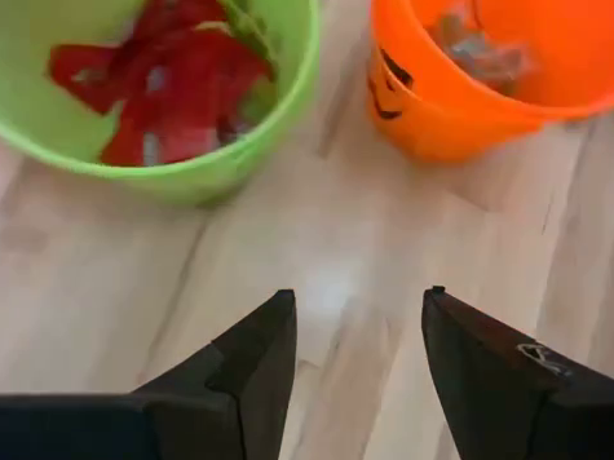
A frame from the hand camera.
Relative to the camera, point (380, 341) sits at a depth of 0.269 m.
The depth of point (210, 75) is 0.249 m.
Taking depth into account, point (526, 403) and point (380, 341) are 0.215 m apart.
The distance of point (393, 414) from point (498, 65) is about 0.233 m.
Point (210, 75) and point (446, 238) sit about 0.186 m from each other.
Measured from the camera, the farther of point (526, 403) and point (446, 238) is point (446, 238).
